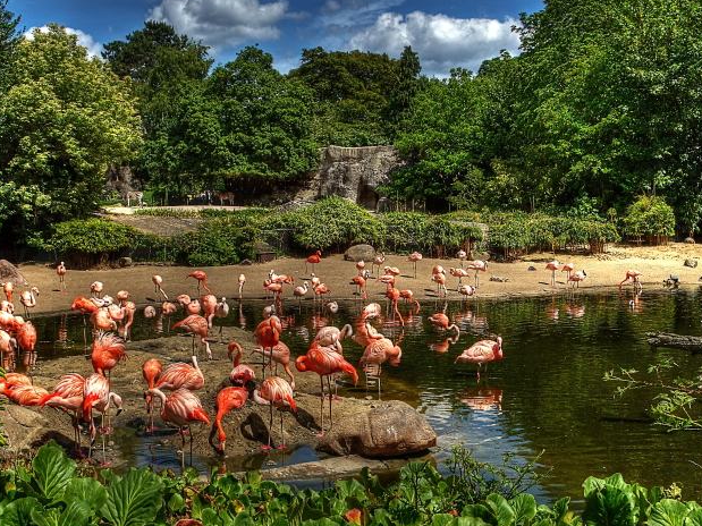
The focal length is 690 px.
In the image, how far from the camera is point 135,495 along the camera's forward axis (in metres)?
2.62

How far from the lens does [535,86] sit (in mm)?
31572

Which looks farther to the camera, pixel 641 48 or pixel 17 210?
pixel 641 48

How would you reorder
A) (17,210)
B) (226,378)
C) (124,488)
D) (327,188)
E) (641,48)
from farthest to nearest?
(327,188), (641,48), (17,210), (226,378), (124,488)

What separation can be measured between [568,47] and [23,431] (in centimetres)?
3149

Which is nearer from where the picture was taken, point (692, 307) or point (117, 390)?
point (117, 390)

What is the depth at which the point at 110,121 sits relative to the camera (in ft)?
77.4

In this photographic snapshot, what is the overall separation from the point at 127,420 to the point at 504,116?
29.3 meters

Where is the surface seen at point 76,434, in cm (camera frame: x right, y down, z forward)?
(-265, 166, 671)

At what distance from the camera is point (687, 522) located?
7.74 feet

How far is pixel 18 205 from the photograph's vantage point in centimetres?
2096

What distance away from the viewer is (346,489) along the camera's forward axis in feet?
10.0

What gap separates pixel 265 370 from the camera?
9.95 m

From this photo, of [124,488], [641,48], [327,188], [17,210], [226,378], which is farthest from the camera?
[327,188]

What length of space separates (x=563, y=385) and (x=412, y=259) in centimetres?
1067

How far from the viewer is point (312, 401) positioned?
7.97 m

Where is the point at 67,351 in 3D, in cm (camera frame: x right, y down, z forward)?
(-470, 147, 1147)

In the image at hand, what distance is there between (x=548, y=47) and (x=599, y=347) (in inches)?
1031

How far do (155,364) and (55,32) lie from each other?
2450 centimetres

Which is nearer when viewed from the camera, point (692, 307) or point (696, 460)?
point (696, 460)

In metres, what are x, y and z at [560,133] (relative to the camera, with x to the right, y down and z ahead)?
(8.70, -5.39, 28.19)

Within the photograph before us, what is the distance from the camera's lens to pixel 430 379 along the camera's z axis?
377 inches

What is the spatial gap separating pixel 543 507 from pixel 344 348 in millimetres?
8671
